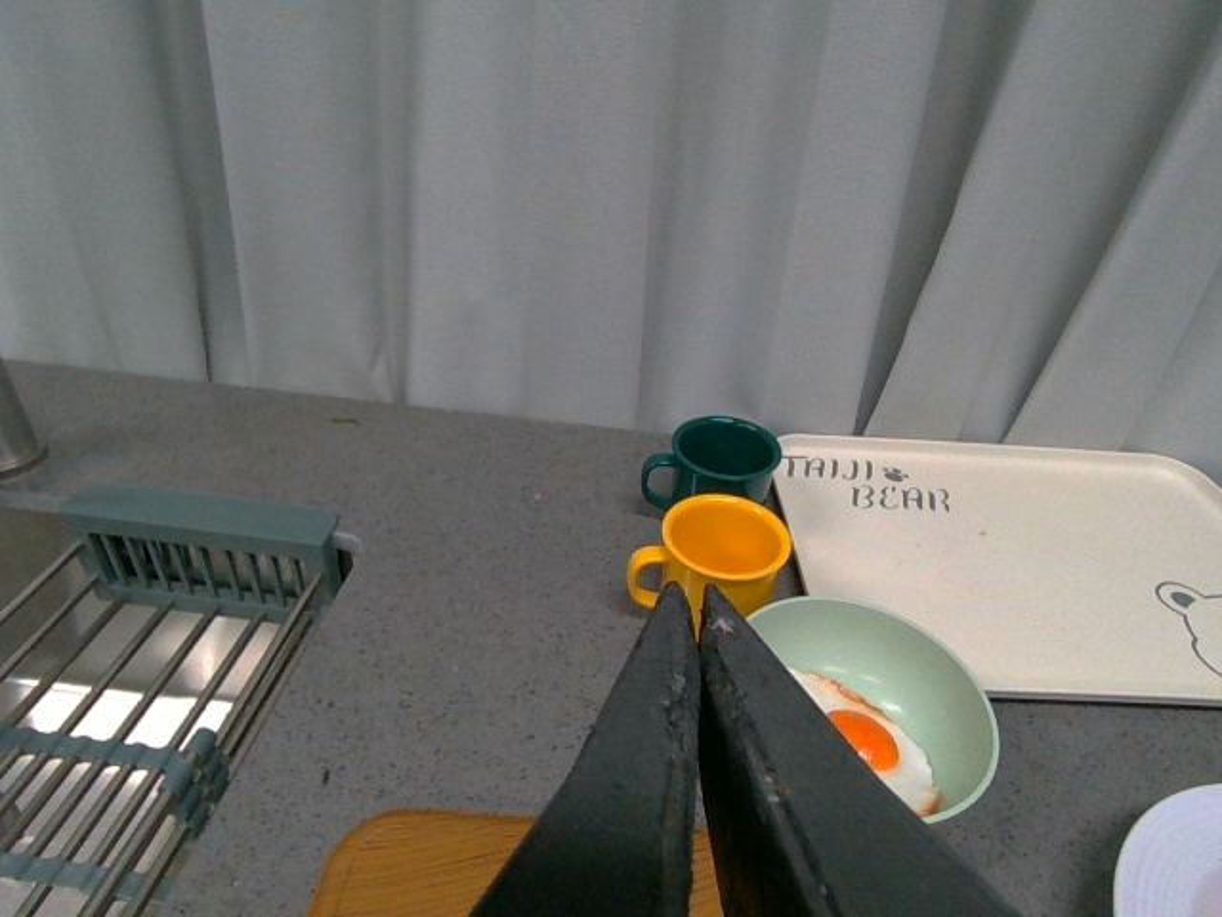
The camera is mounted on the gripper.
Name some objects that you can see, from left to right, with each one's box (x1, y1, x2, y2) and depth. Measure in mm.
- metal dish rack: [0, 485, 342, 915], 497 mm
- gray curtain: [0, 0, 1222, 480], 559 mm
- brown wooden cutting board: [309, 810, 722, 917], 335 mm
- yellow mug: [626, 493, 792, 627], 480 mm
- dark green mug: [642, 416, 781, 508], 556 mm
- light green bowl: [747, 596, 999, 823], 421 mm
- cream rectangular tray: [773, 436, 1222, 705], 547 mm
- fried egg: [789, 669, 941, 816], 382 mm

